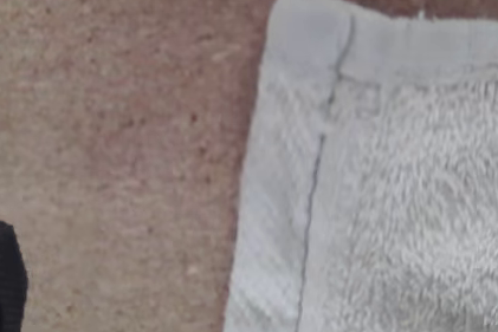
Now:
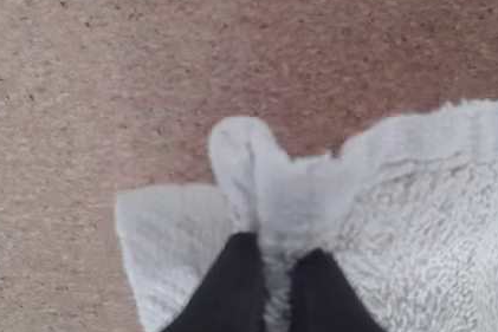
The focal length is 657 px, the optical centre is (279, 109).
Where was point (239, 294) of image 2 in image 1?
on the gripper
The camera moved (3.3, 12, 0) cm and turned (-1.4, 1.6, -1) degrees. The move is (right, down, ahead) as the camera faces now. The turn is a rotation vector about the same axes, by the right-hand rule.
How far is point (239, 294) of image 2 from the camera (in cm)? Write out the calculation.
In image 1: it moves with the camera, so can't triangulate
Estimated depth ≈ 7.8 cm
